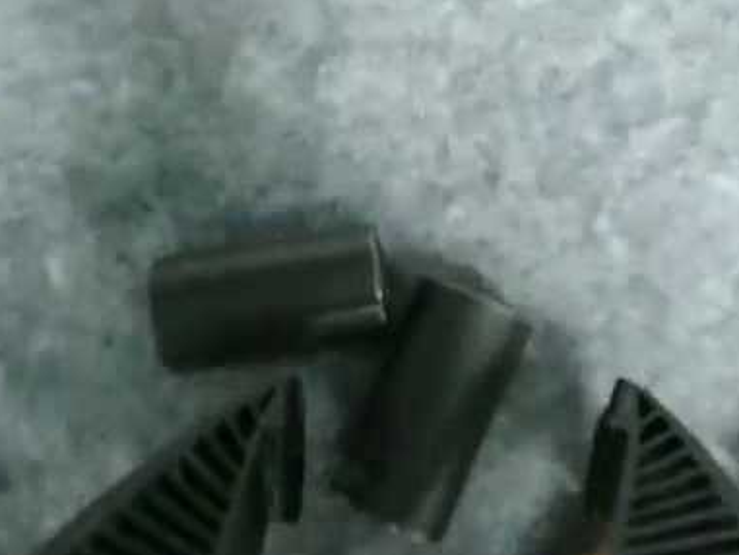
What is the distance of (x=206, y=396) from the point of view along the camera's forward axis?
13.4 centimetres

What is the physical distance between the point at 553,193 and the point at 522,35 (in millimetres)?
27

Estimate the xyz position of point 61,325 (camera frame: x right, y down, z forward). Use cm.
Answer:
(-4.8, 0.7, 13.8)

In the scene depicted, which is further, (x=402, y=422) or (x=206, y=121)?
(x=206, y=121)

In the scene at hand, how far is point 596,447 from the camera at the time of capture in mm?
117

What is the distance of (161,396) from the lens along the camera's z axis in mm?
135

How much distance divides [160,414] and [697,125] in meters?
0.094

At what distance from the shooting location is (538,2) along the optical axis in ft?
0.461

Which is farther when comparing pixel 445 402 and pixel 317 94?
pixel 317 94

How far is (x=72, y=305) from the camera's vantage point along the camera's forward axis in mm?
138

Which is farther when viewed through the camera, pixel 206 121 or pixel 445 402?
pixel 206 121

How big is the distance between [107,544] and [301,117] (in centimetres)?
7.4

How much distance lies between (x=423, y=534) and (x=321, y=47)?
0.077m

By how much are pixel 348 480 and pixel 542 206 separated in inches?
1.99

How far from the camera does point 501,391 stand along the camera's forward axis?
0.410 ft

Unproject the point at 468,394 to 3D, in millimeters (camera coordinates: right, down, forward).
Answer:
(14, 16, 121)

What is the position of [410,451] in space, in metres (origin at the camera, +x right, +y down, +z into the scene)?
(0.006, 0.024, 0.120)

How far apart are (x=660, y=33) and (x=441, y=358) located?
6.4 cm

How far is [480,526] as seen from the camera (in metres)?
0.129

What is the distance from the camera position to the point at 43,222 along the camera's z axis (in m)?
0.140

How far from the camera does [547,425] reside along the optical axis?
0.428ft
